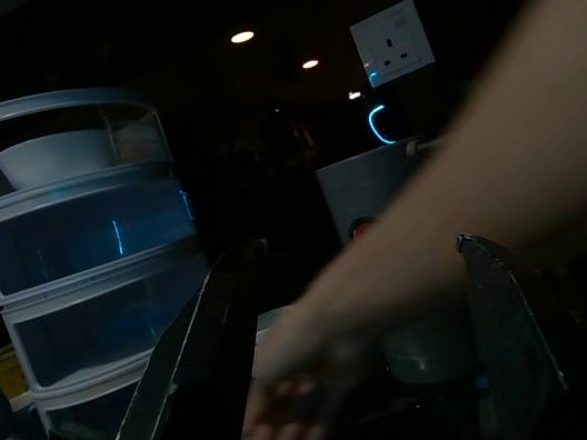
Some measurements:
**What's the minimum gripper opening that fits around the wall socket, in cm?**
8.7

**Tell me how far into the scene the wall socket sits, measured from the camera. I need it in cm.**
59.6

